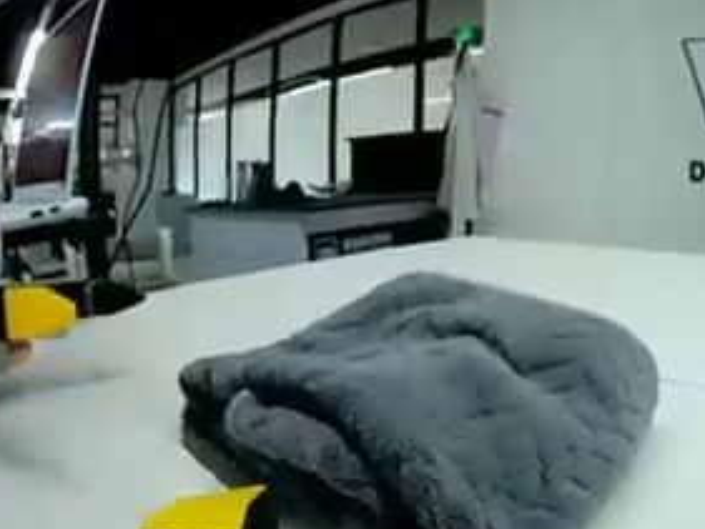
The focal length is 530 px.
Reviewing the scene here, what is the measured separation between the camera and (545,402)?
206mm

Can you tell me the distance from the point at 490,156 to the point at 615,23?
981 millimetres

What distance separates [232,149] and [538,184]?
14.205ft

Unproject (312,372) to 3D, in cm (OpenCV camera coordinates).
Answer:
(-1.7, 4.2, 20.7)

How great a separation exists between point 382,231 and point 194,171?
481.1cm

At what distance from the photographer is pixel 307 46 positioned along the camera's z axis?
16.286ft

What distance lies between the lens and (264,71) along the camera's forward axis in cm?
549.0

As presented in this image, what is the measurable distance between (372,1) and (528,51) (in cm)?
217.8

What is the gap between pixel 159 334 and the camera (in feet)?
1.68

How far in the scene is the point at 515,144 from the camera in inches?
106.04

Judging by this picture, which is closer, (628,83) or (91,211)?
(91,211)

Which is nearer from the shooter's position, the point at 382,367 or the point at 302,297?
the point at 382,367

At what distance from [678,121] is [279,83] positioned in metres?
4.13

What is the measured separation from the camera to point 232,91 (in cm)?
598.3

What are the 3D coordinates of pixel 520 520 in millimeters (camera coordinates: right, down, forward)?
(51, 87, 157)

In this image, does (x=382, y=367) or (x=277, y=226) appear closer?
(x=382, y=367)

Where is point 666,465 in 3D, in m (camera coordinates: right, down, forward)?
(0.145, 0.101, 0.211)

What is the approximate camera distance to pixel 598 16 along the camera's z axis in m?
2.32

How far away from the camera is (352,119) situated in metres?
4.59

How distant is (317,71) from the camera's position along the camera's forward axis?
16.032ft

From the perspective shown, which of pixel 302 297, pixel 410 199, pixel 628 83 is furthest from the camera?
pixel 410 199

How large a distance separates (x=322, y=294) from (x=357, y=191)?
380.4 centimetres

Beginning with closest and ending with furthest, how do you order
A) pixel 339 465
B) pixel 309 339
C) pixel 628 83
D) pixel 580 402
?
pixel 339 465, pixel 580 402, pixel 309 339, pixel 628 83
